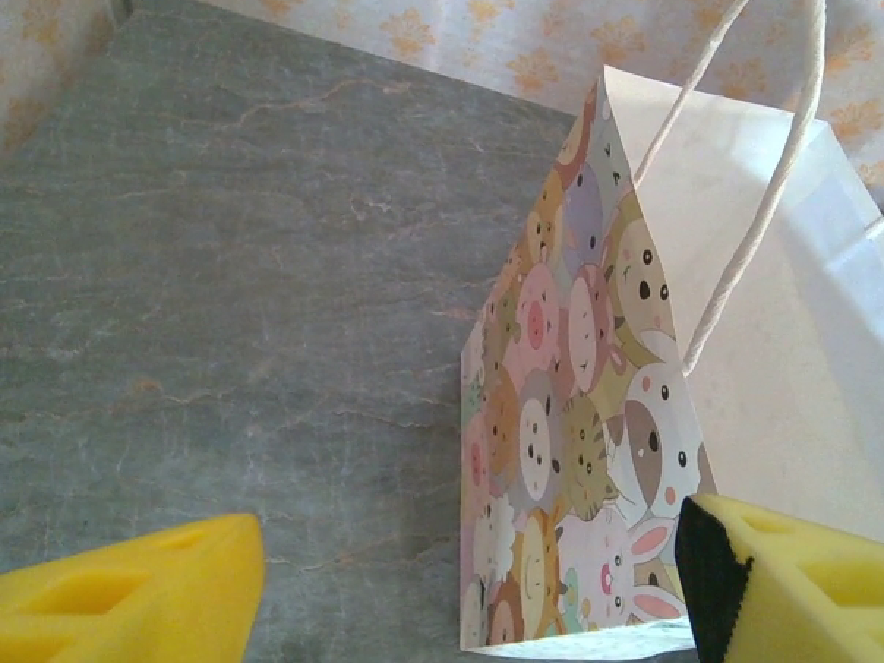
Q1. For alignment with the bag at pixel [600, 517], what lateral step should the arm take?
(A) right 4.9 cm
(B) left 4.9 cm
A1. A

Q2. How far off is the bag at pixel [600, 517] from whoever took this picture?
(A) 39.6 cm
(B) 21.2 cm
A2. B

